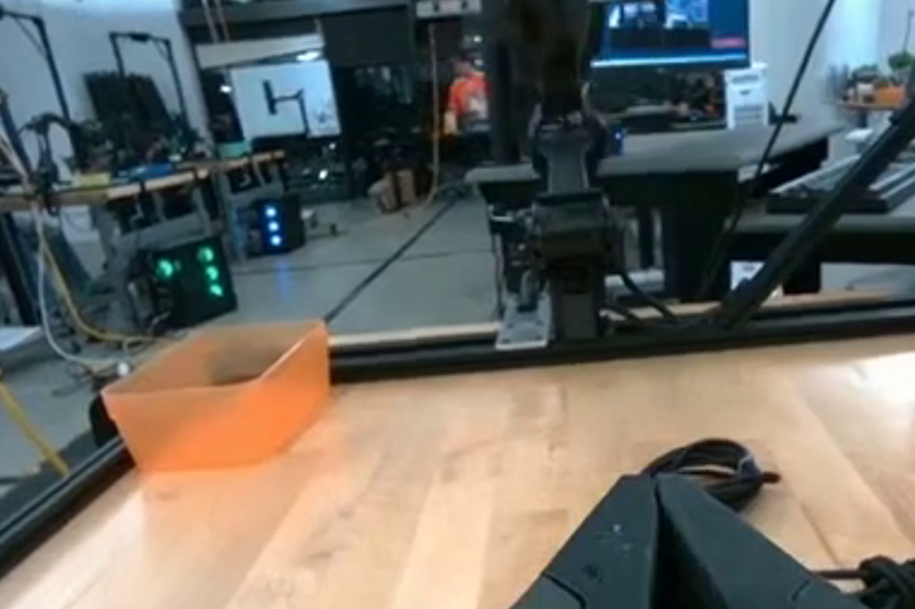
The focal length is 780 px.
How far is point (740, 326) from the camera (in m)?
0.764
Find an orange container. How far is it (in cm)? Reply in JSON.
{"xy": [225, 395], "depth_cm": 57.2}
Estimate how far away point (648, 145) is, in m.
1.389
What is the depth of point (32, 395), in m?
3.523
